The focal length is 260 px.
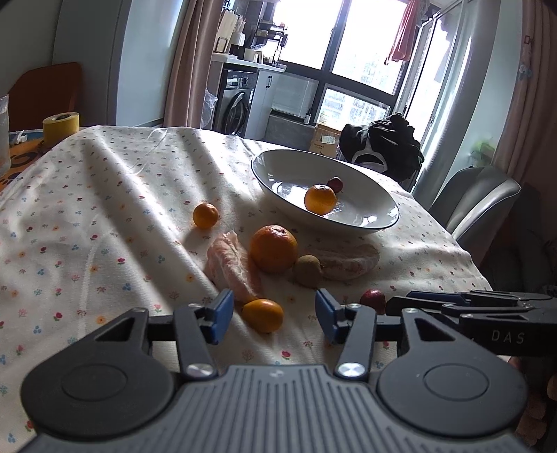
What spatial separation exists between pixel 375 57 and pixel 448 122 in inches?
65.16

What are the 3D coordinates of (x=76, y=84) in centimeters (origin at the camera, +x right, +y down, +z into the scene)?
(-75.5, -56.2, 63.7)

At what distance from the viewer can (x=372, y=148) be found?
3.780 ft

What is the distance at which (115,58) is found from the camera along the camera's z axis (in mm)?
628

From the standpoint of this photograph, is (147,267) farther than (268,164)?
No

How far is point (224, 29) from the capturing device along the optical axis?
1.26 meters

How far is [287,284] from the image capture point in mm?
217

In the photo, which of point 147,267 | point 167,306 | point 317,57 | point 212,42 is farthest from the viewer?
point 317,57

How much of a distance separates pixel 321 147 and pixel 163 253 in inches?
94.54

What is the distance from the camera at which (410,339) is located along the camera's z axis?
0.07 metres

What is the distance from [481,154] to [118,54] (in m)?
1.69

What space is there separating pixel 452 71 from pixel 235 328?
174.9 centimetres

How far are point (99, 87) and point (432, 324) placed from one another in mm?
1100

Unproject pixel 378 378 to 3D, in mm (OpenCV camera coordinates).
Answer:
(26, 36, 53)

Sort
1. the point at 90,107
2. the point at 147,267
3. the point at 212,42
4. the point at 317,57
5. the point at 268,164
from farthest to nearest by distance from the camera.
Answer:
1. the point at 317,57
2. the point at 212,42
3. the point at 90,107
4. the point at 268,164
5. the point at 147,267

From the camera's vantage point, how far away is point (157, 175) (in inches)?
12.39

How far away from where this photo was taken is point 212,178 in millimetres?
323

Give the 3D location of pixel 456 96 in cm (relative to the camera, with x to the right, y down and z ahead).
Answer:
(90.0, -67.7, 91.2)

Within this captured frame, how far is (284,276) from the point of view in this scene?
8.78 inches

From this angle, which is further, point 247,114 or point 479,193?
point 247,114

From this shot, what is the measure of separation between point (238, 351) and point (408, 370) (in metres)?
0.12

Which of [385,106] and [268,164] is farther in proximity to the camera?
[385,106]

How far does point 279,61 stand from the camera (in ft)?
7.77
